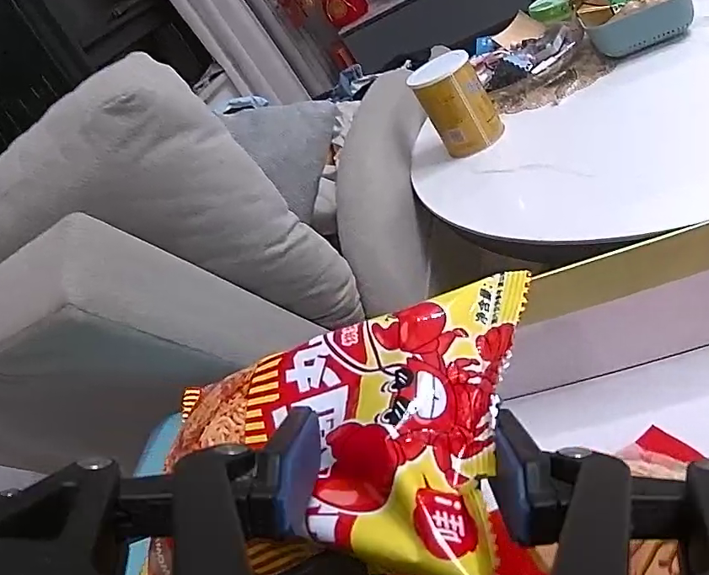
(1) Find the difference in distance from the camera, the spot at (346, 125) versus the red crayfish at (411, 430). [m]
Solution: 0.661 m
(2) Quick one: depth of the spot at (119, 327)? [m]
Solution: 0.400 m
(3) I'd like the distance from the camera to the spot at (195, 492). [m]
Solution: 0.082 m
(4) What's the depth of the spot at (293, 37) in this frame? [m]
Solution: 2.187 m
